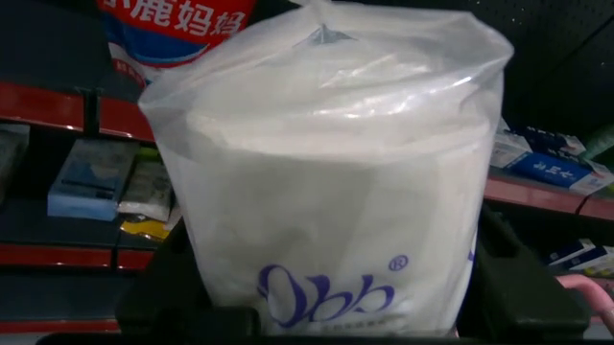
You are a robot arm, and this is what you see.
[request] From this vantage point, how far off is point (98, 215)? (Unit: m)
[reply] Somewhere near 0.651 metres.
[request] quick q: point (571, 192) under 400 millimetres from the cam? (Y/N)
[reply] N
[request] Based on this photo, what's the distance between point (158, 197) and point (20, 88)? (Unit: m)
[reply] Straight line: 0.396 metres.
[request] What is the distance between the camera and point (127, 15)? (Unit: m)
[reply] Point (127, 15) sits about 0.306 metres away.
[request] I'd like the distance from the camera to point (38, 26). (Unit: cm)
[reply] Somewhere near 37.4 centimetres.
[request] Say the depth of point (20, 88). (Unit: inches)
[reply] That's 12.9 inches.
